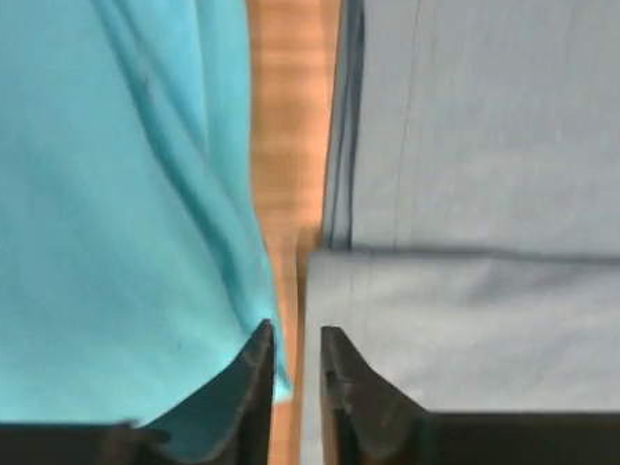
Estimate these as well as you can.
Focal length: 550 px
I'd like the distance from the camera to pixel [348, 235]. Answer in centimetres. 19.7 centimetres
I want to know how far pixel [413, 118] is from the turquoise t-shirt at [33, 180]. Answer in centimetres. 11.4 centimetres
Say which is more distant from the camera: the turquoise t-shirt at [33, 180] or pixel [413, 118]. pixel [413, 118]
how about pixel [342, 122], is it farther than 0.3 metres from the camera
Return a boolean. false
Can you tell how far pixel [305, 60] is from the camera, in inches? 6.7 inches
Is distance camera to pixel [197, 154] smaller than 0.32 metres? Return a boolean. true
